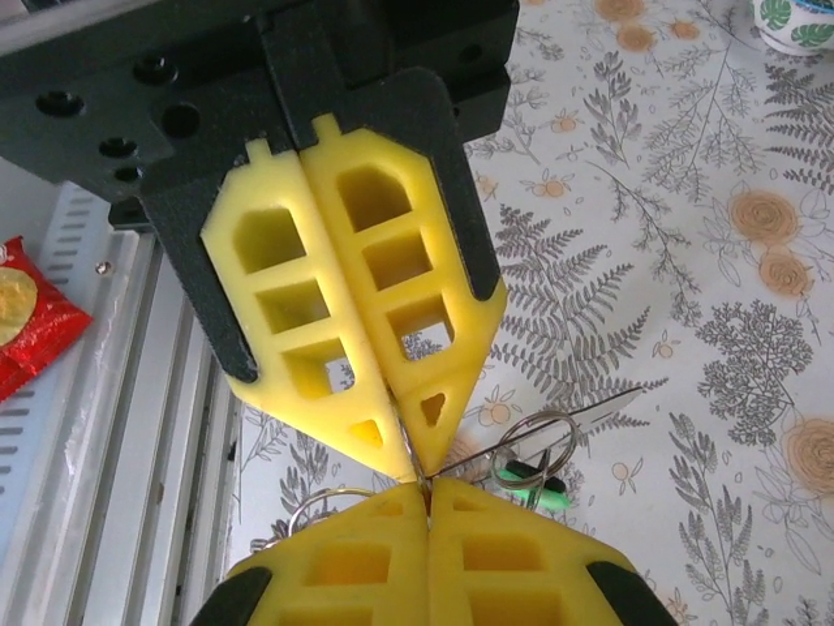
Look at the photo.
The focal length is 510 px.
Question: Where does the red packet lie, in m, relative to the point between the gripper's closed fingertips? Use camera axes x right, y down, z forward.
Answer: (-0.235, -0.034, 0.206)

Question: Please report the offset of the green key from the fingertips as a signed x, y, z triple in m along the camera axes x right, y down, z forward.
Answer: (0.058, 0.045, 0.162)

